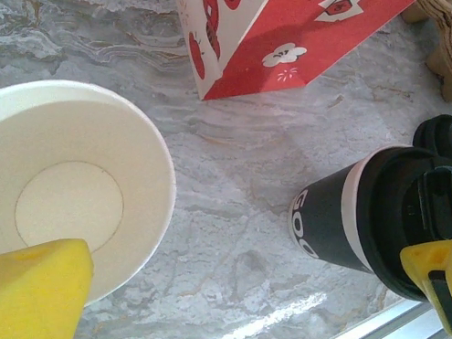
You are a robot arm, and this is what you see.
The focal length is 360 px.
From the camera, how far is the lidded dark cup at pixel (369, 216)? I need it in centimeters. Don't use digits. -> twenty centimetres
From the camera, how far is the loose black lid at pixel (450, 141)? I need it in centimeters. Don't use digits. -> thirty-six centimetres
From the camera, how far is the open paper cup at pixel (59, 189)? I need it in centimeters. Don't use digits. -> twenty-three centimetres
Quick one: lateral offset from the jaws to the loose black lid at pixel (450, 141)? I need it in centimeters. Don't use digits. -> nineteen centimetres right
